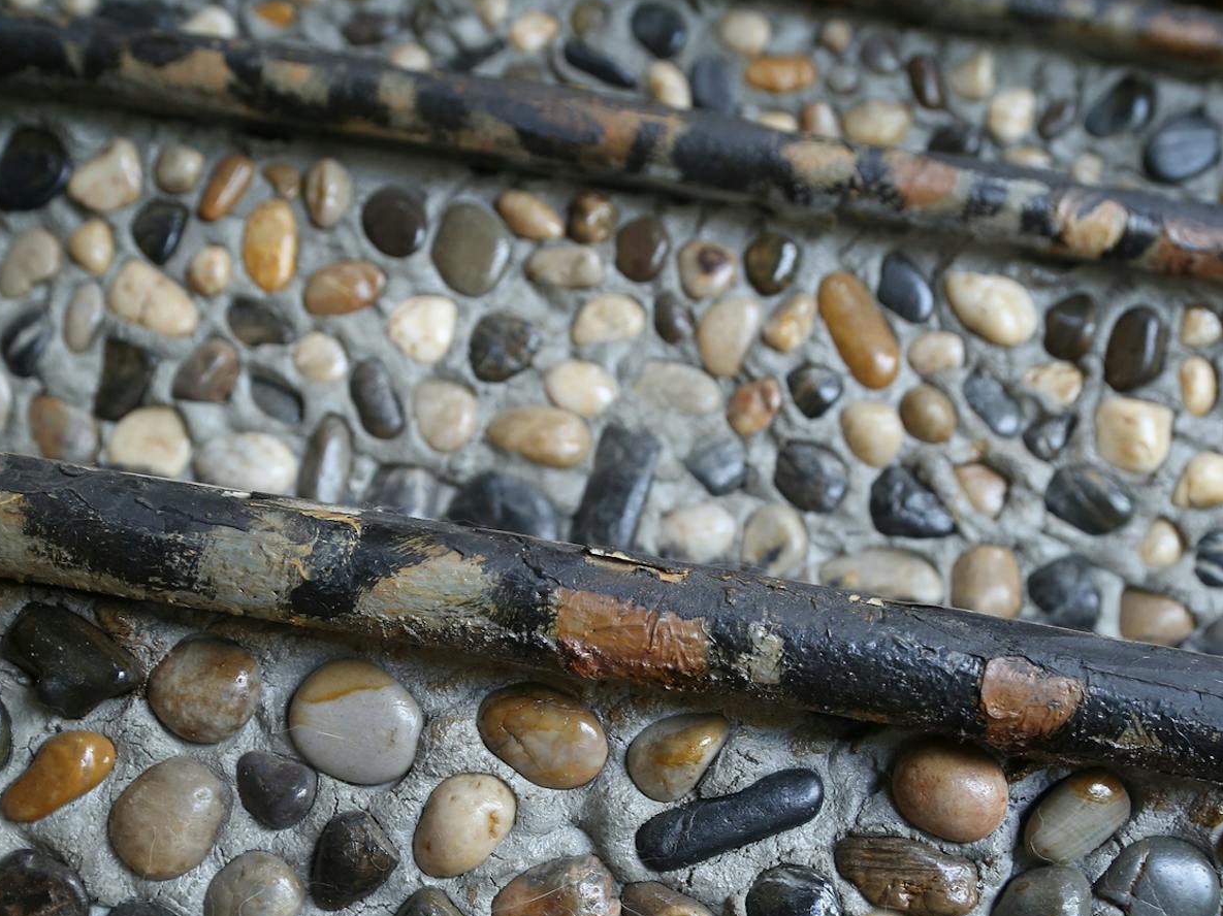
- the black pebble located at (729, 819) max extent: 0.048 m
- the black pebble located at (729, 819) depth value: 0.454 m
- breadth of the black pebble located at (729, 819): 0.013 m
